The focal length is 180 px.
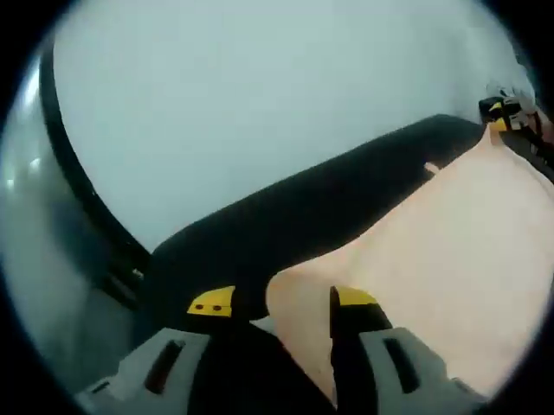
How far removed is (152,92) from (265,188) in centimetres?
37.7

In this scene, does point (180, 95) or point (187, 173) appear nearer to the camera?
point (180, 95)

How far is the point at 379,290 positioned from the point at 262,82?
1.413 feet

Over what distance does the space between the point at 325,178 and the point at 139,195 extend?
18.85 inches

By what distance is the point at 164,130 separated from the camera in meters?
0.33

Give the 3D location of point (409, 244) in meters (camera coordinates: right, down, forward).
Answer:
(0.162, 0.046, 0.186)

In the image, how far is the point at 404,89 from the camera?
1.292 feet

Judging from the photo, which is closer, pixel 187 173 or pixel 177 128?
pixel 177 128

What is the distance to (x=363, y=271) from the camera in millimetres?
190

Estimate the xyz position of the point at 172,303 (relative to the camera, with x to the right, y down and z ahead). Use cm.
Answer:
(-20.2, 17.8, 26.6)

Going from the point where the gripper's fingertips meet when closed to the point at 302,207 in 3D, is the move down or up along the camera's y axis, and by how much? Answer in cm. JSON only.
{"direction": "up", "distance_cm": 5.2}

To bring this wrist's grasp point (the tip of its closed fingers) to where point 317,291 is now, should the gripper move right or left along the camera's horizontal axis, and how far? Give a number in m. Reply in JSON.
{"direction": "right", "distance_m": 0.044}

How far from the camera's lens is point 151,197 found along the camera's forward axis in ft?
1.31

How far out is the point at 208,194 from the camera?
443mm

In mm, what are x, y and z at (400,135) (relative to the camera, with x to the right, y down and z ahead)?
(358, -218, 432)

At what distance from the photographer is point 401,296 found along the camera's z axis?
5.82 inches

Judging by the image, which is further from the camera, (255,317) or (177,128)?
(177,128)

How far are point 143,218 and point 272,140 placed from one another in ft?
1.38

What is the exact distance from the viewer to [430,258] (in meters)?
0.16

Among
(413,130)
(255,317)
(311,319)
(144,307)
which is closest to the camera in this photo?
(311,319)

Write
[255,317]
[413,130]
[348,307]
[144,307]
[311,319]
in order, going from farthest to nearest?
[413,130], [144,307], [255,317], [311,319], [348,307]

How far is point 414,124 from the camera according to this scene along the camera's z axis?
0.46 metres

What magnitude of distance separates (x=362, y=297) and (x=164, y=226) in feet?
1.74

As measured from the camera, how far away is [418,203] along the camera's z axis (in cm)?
21.7

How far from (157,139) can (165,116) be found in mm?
59

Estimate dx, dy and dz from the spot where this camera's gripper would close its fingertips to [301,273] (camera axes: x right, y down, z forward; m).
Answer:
(0.028, 0.030, 0.090)

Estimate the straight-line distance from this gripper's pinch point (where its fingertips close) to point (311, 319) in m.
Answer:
0.09
